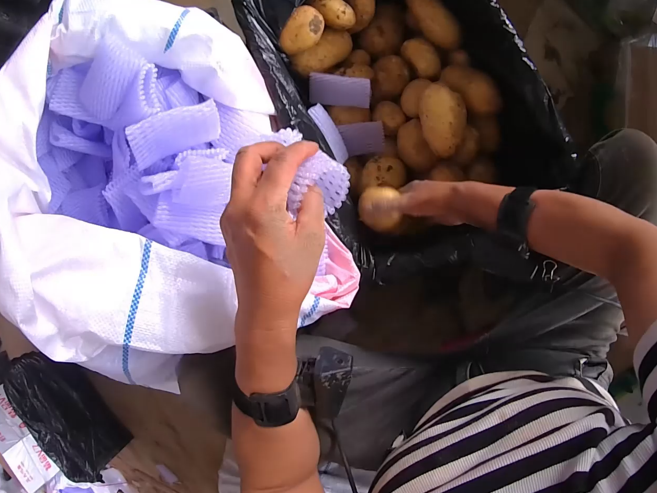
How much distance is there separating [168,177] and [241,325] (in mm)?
176

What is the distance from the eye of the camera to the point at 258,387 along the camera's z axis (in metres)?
0.222

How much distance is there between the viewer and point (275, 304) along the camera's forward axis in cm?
20.5

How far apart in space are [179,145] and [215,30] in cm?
13.6

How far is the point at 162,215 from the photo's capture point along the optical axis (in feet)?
0.995

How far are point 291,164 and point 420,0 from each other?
42.8 centimetres

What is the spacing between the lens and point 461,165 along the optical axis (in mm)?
467

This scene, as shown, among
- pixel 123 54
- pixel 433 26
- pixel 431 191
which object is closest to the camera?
pixel 123 54

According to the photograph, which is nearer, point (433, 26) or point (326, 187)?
point (326, 187)

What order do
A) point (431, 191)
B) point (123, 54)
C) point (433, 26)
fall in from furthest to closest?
1. point (433, 26)
2. point (431, 191)
3. point (123, 54)

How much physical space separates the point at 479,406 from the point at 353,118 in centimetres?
44.7

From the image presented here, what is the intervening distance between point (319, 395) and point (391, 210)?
0.232m

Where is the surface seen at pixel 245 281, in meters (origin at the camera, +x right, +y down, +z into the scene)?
(-0.055, 0.024, 0.210)

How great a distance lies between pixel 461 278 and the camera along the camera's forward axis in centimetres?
62.7

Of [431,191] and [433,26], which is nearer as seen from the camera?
[431,191]

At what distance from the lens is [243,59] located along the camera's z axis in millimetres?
319

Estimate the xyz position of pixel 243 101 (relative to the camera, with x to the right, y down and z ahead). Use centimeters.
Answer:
(-10.1, -16.9, 34.2)

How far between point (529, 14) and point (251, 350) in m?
0.941

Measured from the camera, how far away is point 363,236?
0.440m

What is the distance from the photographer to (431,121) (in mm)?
409

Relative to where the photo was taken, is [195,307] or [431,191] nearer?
[195,307]

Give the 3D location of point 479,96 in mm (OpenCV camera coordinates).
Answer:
(222, -219, 399)

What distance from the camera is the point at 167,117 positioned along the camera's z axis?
27.4 cm
